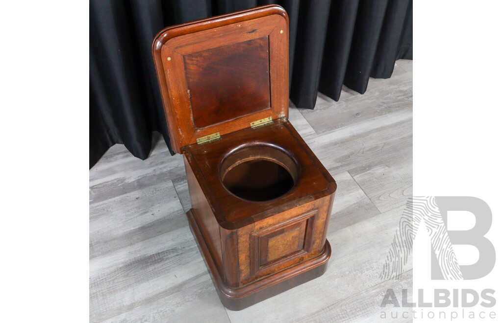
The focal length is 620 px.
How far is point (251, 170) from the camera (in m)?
2.294
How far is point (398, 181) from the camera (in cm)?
274.0
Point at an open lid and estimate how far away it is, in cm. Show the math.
Pixel: (223, 73)
Endpoints: (165, 112), (288, 28)
Apparent span = √((288 − 165)² + (112 − 28)²) = 149 px
True span ≈ 50.1 cm
Distance from the camera = focal length × true span / apparent span = 620 × 50.1 / 149 = 208.5 cm
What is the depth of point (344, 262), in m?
2.445
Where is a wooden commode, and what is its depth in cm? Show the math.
Pixel: (245, 152)
Endpoints: (212, 17), (277, 293)
Apparent span = √((277 − 212)² + (293 − 17)²) = 284 px
True span ≈ 97.7 cm
Distance from the camera = focal length × true span / apparent span = 620 × 97.7 / 284 = 213.3 cm
